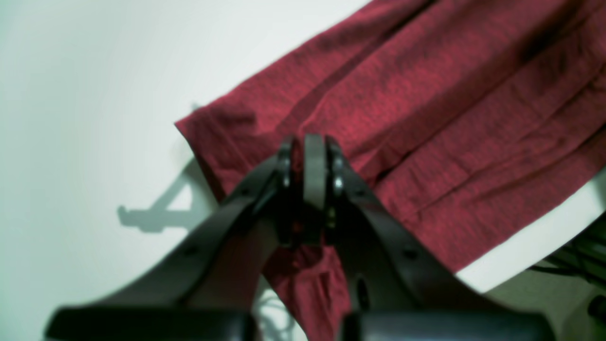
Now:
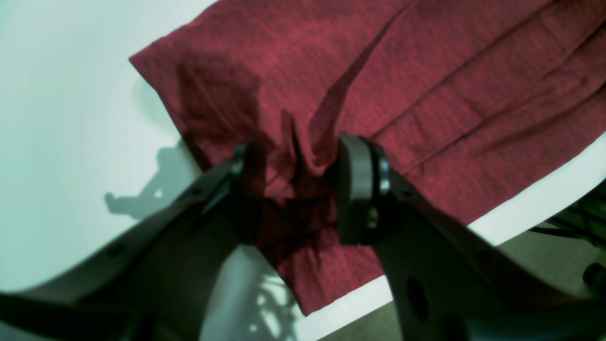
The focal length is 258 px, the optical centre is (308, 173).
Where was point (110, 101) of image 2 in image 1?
[149, 154]
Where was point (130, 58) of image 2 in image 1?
[175, 123]
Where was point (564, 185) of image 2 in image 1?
[550, 231]
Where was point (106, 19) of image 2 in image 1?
[153, 88]
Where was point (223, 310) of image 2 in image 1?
hidden
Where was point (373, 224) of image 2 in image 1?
on the gripper
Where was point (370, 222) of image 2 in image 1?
on the gripper
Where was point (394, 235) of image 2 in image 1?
on the gripper
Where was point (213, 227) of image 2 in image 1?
on the gripper
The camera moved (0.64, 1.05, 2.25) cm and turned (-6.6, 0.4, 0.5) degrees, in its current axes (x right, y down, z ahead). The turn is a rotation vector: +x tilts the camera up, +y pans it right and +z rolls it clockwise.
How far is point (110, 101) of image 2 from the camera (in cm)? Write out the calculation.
Match in image 1: (149, 154)
Lens distortion: small
Without the rotation = (149, 154) rotated by (6.6, -0.4, -0.5) degrees = (144, 125)
Parallax in x = 144 − 110 = 34 px
Pixels from centre = 144 − 308 = -164 px
Depth = (focal length × move right − pixels from centre × move ahead) ÷ parallax = (258 × 0.64 − (-164) × 2.25) ÷ 34 = (165.12 − (-369)) ÷ 34 = 534.12 ÷ 34 = 15.7 cm
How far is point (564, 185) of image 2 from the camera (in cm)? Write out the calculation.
Match in image 1: (550, 231)
Lens distortion: small
Without the rotation = (550, 231) rotated by (6.6, -0.4, -0.5) degrees = (543, 198)
Parallax in x = 543 − 564 = -21 px
Pixels from centre = 543 − 308 = 235 px
Depth = (focal length × move right − pixels from centre × move ahead) ÷ parallax = (258 × 0.64 − 235 × 2.25) ÷ (-21) = (165.12 − 528.75) ÷ (-21) = -363.63 ÷ (-21) = 17.3 cm
